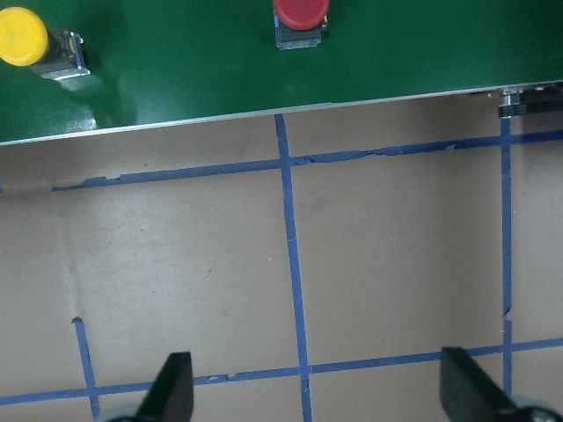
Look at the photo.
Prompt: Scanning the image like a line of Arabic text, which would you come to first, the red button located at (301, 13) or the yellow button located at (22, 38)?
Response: the red button

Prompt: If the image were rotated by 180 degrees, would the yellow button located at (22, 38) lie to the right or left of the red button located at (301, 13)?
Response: right

